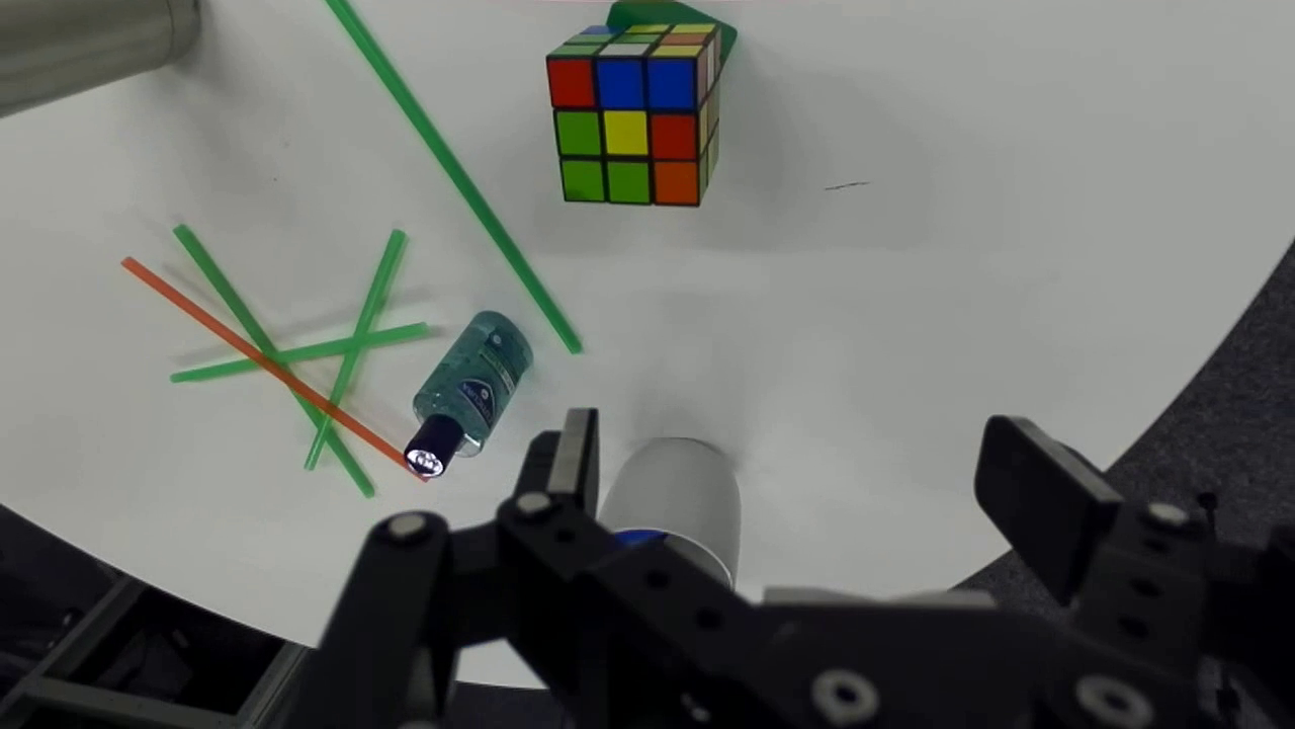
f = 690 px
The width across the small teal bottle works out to 4.8 cm.
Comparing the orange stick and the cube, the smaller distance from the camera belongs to the cube.
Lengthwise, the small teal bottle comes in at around 11.5 cm.
